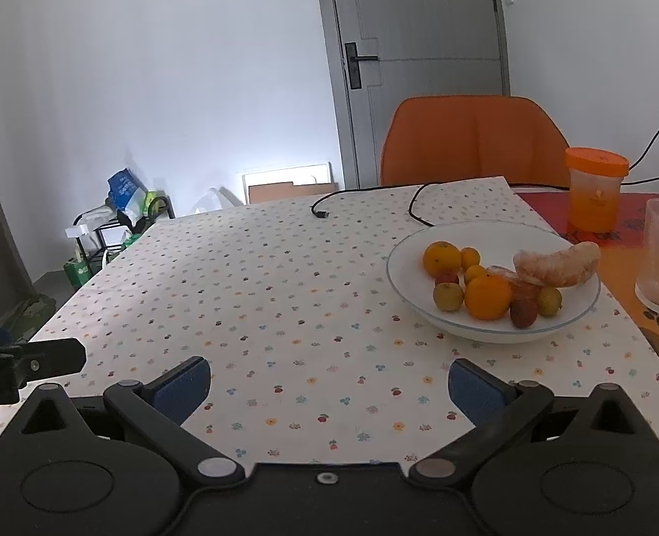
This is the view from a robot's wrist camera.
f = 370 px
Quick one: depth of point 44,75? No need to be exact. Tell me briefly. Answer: Estimated at 1.6 metres.
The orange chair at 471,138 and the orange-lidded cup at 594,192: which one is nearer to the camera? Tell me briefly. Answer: The orange-lidded cup is nearer the lens.
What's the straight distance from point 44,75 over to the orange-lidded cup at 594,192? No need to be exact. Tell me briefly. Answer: ~2.7 metres
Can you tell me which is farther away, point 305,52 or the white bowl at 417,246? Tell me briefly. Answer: Point 305,52 is the farther one.
